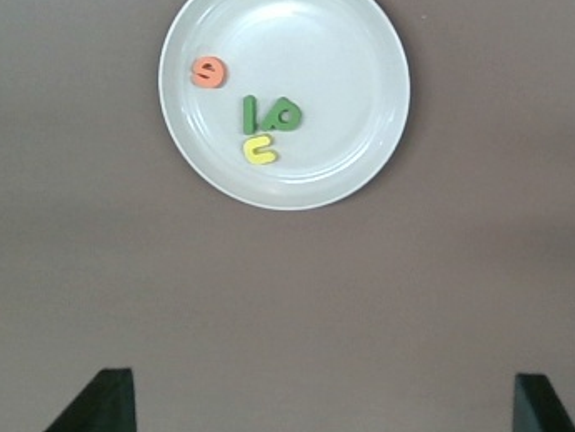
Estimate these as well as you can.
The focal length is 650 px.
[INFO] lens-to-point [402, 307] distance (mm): 575
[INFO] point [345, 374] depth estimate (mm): 608
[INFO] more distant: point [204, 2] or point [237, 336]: point [237, 336]
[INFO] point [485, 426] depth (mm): 600
